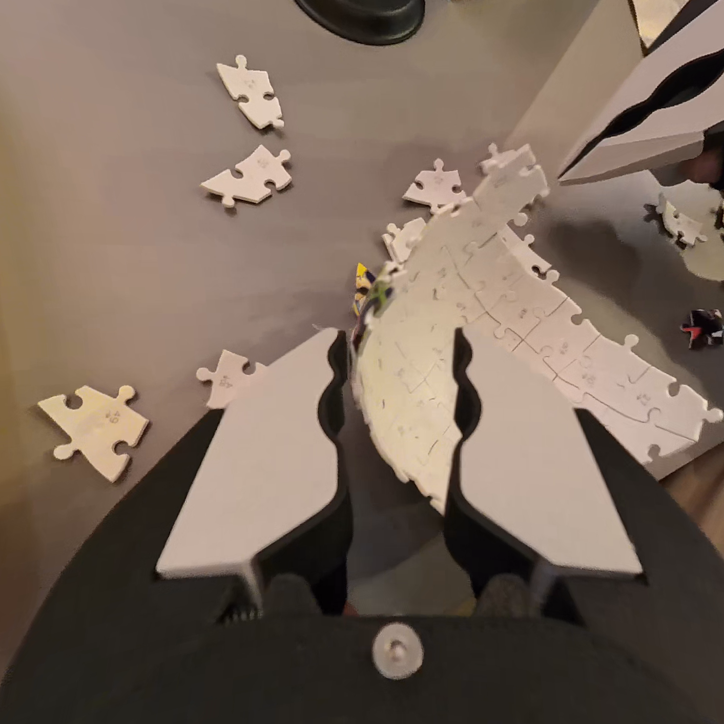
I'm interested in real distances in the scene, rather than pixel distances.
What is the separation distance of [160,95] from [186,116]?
1.6cm

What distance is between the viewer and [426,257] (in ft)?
0.513

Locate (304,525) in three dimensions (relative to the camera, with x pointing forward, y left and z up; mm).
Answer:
(68, 9, -27)

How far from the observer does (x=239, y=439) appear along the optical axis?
0.087 meters

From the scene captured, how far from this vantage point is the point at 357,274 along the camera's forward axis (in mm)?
212

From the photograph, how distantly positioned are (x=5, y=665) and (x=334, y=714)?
171mm

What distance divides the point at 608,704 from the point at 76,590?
0.070 meters

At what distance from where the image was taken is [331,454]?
8.1 cm

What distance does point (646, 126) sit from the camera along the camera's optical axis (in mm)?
187

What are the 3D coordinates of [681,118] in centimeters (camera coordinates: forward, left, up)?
(17.8, -14.9, 11.3)

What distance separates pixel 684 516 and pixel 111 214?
0.231 meters

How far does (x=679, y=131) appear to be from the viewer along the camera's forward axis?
0.582 feet

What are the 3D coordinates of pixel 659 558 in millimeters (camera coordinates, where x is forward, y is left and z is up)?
(58, -45, -30)

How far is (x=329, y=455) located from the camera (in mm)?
81

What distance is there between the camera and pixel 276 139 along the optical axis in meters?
0.225

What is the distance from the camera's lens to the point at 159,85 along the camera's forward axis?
8.62 inches
